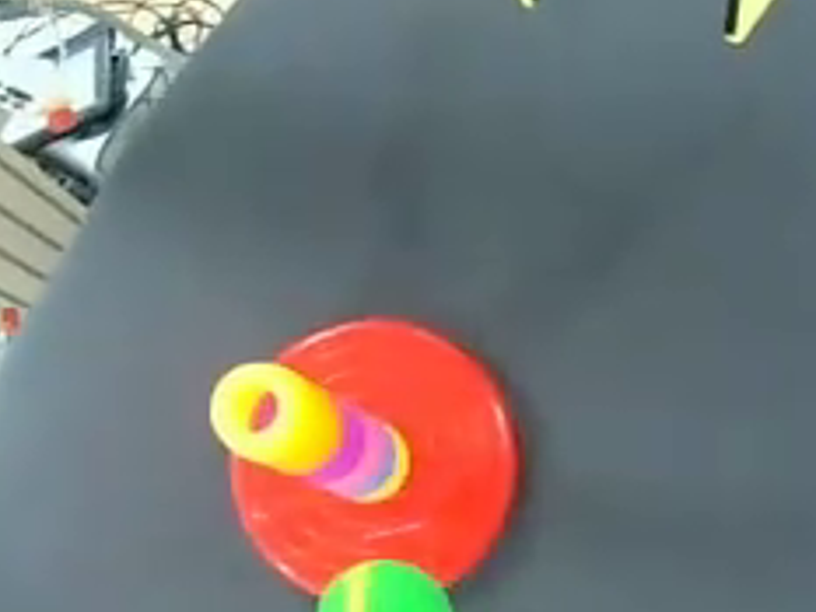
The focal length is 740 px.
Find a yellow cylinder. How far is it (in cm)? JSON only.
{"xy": [274, 417], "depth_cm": 20.9}
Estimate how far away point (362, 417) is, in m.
0.30
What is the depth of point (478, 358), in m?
0.46
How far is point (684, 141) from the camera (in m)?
0.46
